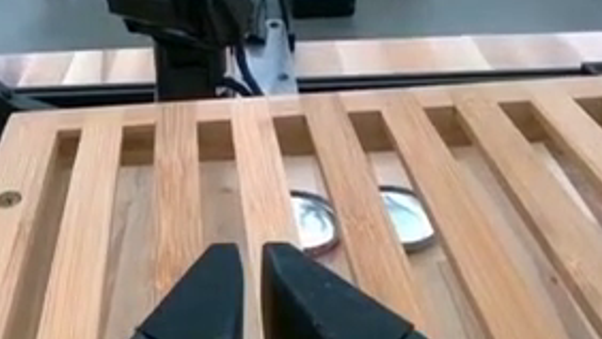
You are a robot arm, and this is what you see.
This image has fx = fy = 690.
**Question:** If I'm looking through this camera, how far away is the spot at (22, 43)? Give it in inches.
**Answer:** 91.0 in.

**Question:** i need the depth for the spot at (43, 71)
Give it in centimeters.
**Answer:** 63.8 cm.

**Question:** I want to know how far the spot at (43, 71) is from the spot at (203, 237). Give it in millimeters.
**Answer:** 508 mm.

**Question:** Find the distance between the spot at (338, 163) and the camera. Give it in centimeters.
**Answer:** 22.5 cm.

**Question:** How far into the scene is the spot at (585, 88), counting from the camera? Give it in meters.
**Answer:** 0.271 m.

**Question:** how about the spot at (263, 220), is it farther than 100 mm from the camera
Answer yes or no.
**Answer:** Yes.

